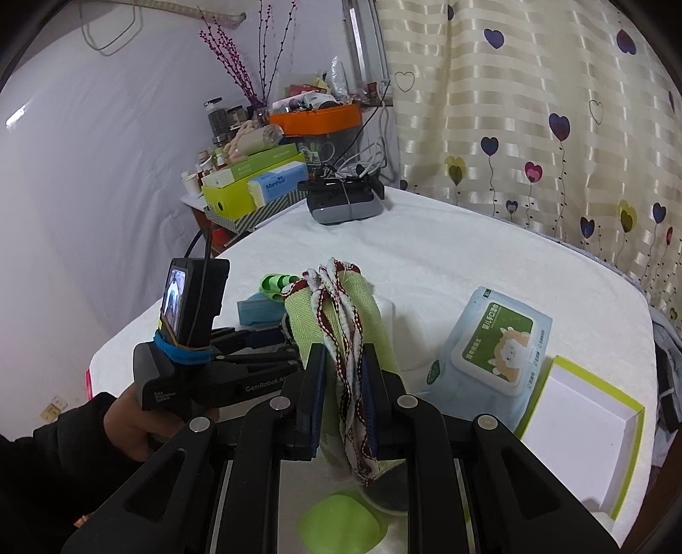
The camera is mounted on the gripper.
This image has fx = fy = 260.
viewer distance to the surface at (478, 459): 53 millimetres
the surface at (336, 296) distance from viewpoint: 123 millimetres
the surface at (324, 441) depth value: 105 millimetres
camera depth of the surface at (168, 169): 879 millimetres
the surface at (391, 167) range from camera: 751 millimetres
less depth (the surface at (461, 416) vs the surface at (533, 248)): The surface at (461, 416)
